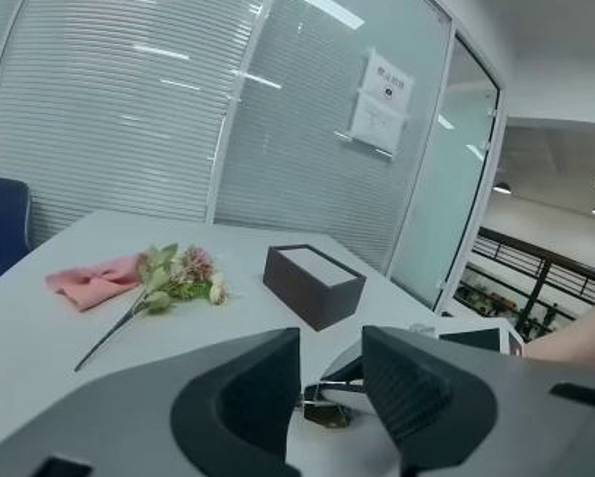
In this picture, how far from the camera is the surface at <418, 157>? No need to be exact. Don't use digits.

One thousand one hundred forty-eight millimetres

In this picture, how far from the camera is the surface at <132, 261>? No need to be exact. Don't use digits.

Three hundred eighty-seven millimetres

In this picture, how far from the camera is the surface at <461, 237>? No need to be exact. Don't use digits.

One thousand seven hundred ten millimetres

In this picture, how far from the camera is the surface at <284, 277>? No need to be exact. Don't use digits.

Four hundred seventy-nine millimetres

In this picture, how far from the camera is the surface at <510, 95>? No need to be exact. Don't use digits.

One thousand two hundred sixty-five millimetres

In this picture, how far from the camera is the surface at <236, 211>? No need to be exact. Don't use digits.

Nine hundred fifteen millimetres

